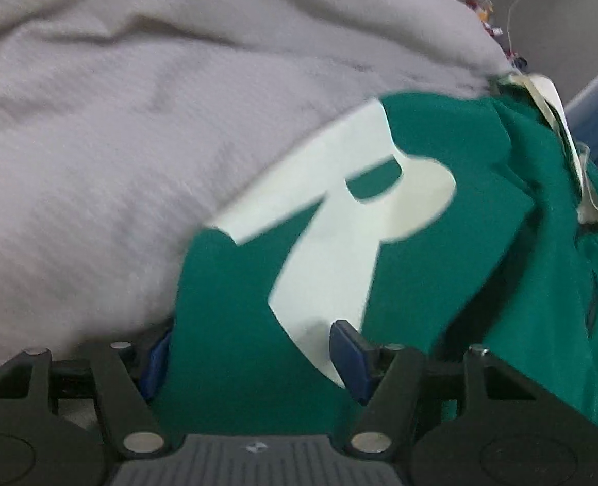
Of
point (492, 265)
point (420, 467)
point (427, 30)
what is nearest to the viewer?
point (420, 467)

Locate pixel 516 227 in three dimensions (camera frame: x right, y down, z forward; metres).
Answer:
(0.172, -0.012, 0.269)

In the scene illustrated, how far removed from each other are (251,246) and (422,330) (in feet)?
0.329

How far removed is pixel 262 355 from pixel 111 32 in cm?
21.4

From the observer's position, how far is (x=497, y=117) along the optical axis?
0.356 metres

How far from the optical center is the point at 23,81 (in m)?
0.158

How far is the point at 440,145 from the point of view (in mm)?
297

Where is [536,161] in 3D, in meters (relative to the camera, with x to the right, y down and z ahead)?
(0.292, -0.096, 0.396)

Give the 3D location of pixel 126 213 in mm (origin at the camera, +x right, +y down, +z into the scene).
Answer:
(-74, -13, 153)

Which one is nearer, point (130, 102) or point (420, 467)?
point (420, 467)

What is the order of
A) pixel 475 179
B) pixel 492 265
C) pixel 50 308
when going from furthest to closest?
pixel 475 179 > pixel 492 265 > pixel 50 308

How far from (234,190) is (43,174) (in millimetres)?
95

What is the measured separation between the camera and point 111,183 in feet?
0.516

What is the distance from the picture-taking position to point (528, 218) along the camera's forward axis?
294 mm

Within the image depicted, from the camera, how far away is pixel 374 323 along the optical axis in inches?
7.61

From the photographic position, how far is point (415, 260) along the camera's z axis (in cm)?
21.9

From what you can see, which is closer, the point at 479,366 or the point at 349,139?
the point at 479,366

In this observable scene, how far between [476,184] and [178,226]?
221mm

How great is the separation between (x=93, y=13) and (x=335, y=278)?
222mm

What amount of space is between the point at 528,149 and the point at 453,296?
298 millimetres

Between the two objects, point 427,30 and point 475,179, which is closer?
point 475,179

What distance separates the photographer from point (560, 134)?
16.73 inches

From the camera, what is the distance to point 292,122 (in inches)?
9.84
